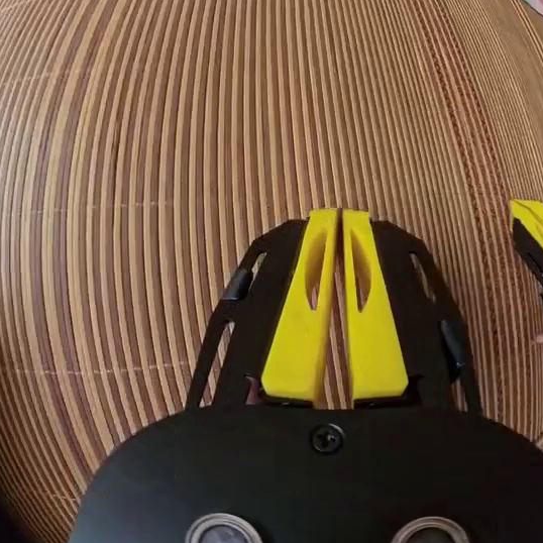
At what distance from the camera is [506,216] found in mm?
215

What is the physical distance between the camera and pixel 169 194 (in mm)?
152

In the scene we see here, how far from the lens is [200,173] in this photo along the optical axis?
155 mm

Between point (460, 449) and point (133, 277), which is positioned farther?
point (133, 277)

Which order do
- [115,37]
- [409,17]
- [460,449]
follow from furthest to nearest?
[409,17], [115,37], [460,449]

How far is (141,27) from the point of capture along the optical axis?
143 mm

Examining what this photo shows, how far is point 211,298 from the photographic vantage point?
15.7 centimetres

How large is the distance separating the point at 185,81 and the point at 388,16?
0.220 m

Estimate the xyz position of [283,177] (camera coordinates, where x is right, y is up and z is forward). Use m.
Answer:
(0.006, 0.056, 0.166)

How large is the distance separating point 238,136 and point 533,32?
657mm

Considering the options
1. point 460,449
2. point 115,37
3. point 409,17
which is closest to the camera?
point 460,449

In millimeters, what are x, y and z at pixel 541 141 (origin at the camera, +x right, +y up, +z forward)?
(366, 167, 241)

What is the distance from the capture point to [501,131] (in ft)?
0.723

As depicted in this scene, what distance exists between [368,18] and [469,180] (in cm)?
18.8

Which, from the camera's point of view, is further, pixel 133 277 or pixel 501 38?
pixel 501 38

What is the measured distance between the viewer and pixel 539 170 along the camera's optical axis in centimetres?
23.8

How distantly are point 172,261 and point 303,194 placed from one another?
0.280ft

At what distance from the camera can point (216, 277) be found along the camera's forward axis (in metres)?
0.157

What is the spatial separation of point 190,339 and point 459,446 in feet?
0.442

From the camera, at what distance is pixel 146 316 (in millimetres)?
149

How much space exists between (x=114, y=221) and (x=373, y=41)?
0.250m

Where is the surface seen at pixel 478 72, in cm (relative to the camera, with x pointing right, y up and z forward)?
(23.8, 23.2, 21.7)

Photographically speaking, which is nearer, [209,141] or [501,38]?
[209,141]
